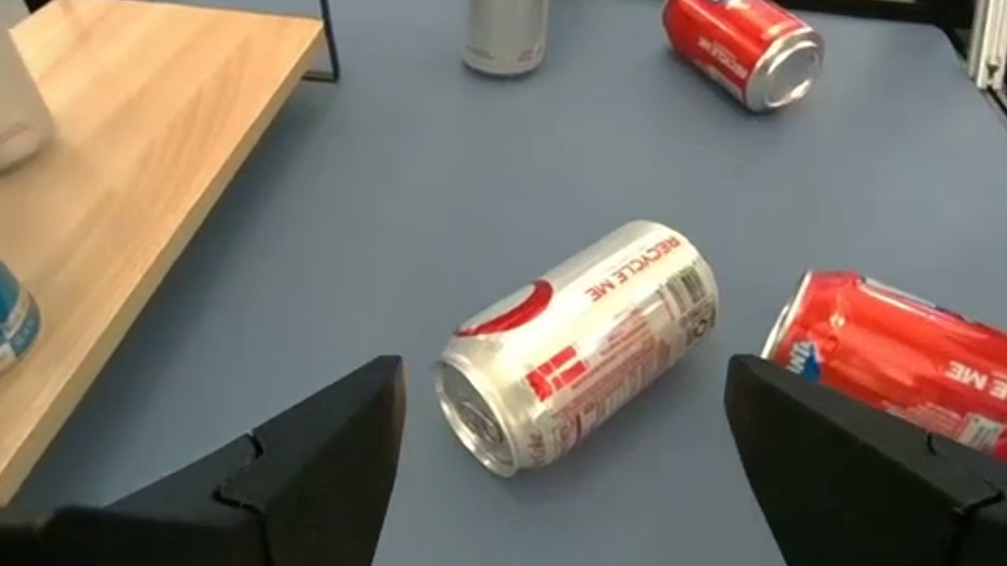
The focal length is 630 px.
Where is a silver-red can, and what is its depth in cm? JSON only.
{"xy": [551, 358], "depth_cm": 22.9}
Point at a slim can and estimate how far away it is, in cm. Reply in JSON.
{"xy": [924, 364], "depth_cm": 23.8}
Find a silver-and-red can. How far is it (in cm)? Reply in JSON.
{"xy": [754, 47], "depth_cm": 42.5}
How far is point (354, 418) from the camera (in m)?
0.080
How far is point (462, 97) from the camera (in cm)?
45.4
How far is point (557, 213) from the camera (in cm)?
37.1
